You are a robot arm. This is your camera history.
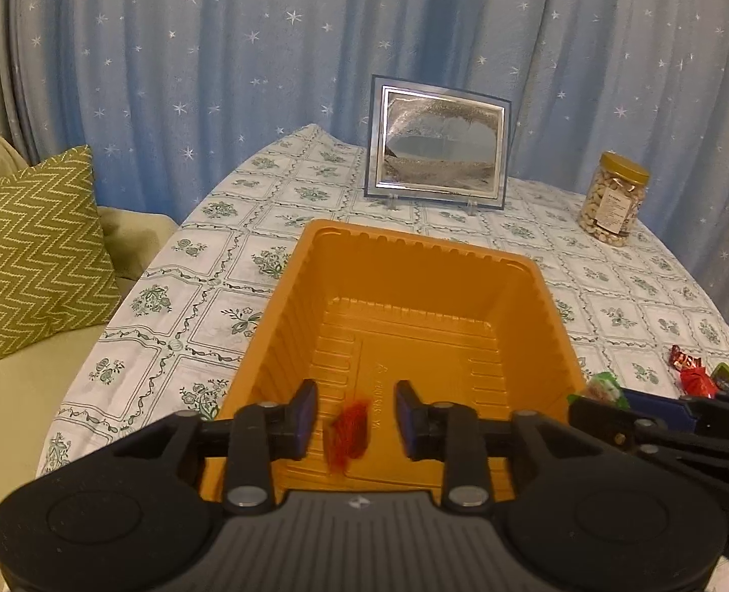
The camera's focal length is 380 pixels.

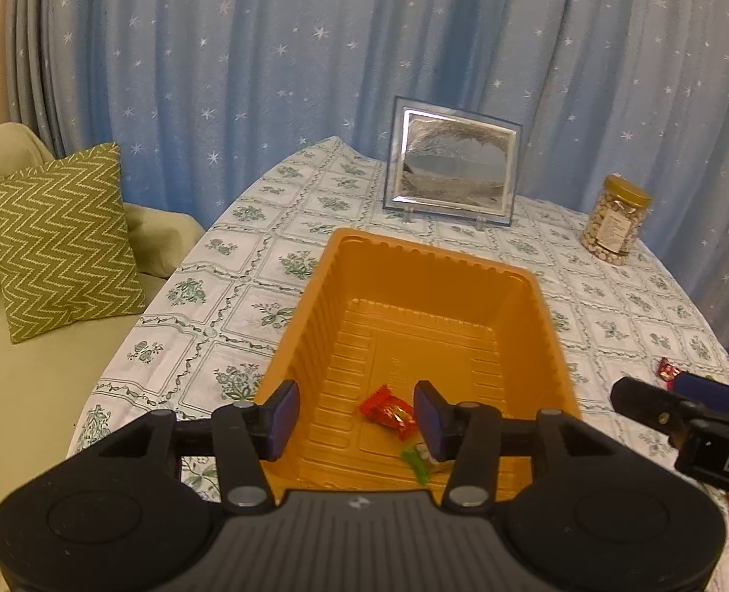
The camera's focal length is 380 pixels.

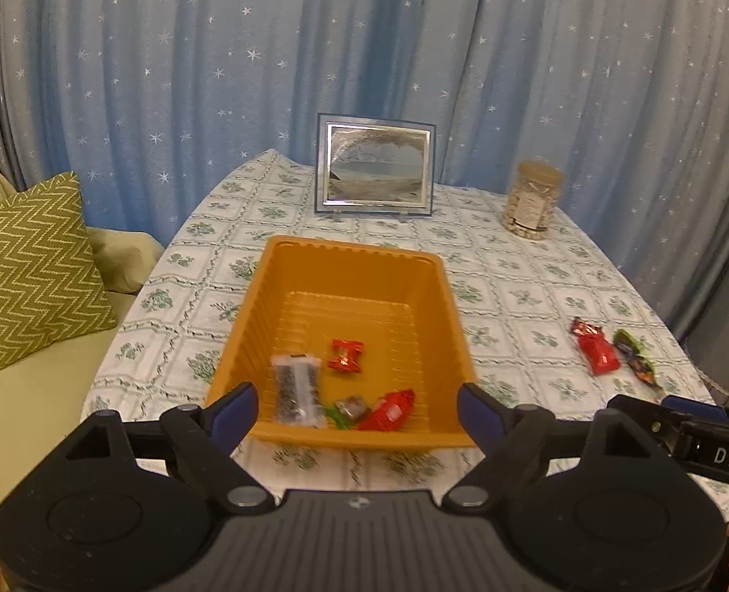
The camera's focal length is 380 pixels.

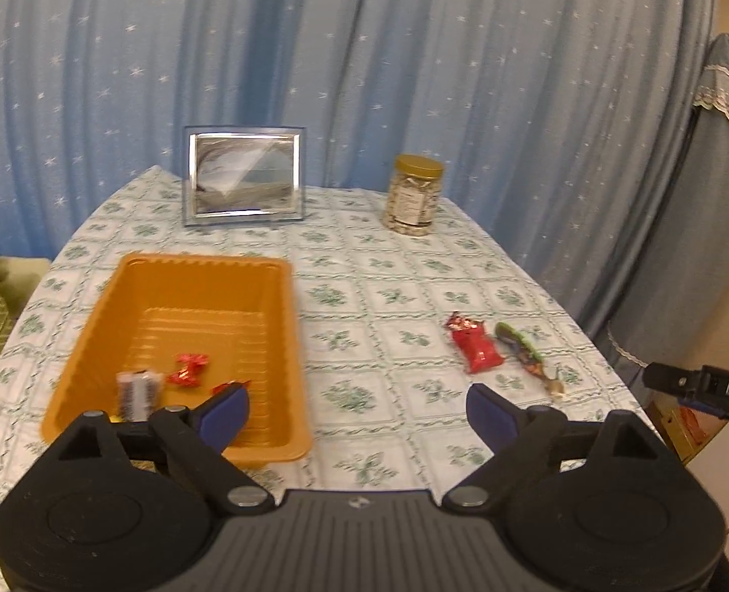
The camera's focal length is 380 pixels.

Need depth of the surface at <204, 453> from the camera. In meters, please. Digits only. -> 0.072
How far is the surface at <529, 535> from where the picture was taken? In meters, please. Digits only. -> 0.047
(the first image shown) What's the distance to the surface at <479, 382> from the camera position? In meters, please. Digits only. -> 0.291
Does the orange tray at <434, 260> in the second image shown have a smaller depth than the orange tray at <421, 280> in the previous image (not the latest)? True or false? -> true
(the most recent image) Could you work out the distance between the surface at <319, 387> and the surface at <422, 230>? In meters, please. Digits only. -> 0.438
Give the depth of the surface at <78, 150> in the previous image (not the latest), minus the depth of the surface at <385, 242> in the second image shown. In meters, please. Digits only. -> 0.431
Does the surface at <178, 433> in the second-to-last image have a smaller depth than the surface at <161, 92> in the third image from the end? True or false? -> true
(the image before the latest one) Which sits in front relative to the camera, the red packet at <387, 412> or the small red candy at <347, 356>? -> red packet
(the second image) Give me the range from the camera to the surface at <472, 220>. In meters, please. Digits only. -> 0.575
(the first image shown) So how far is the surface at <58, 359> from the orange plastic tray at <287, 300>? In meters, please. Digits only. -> 0.697
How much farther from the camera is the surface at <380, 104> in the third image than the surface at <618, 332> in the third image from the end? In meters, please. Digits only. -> 0.434
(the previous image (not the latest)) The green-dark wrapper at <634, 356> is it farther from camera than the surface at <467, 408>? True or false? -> true
